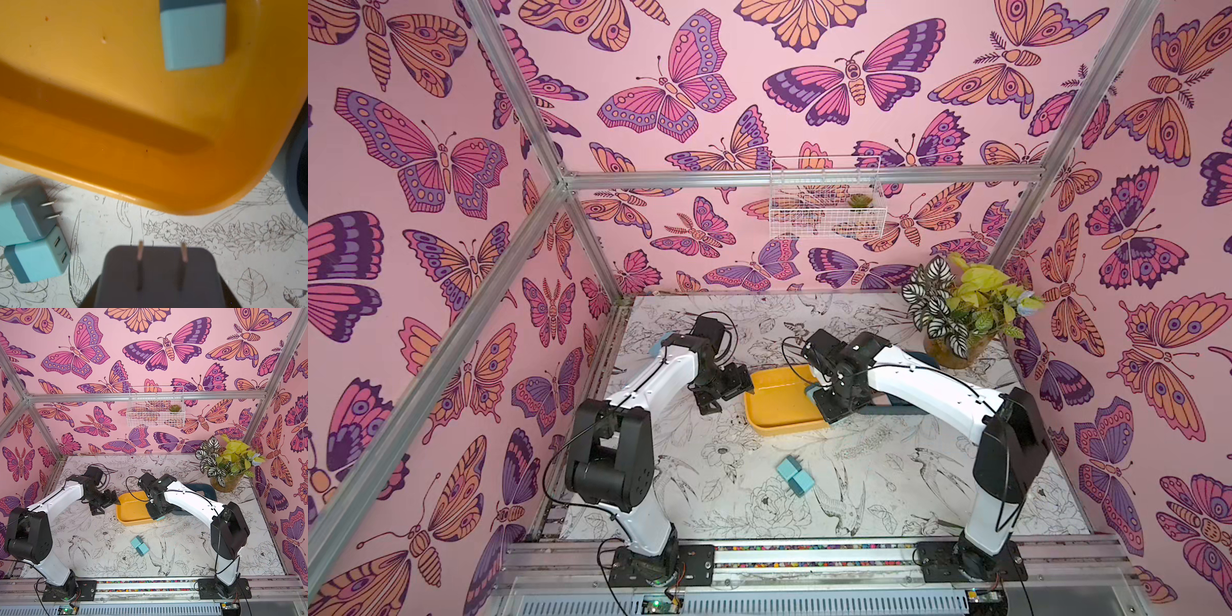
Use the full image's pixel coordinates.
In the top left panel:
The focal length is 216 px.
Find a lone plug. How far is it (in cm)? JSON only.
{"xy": [191, 28], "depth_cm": 13.5}
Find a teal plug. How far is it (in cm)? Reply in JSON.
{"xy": [159, 284], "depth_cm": 6.8}
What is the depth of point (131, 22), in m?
0.16
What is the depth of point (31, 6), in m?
0.16
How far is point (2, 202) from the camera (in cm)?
18.1
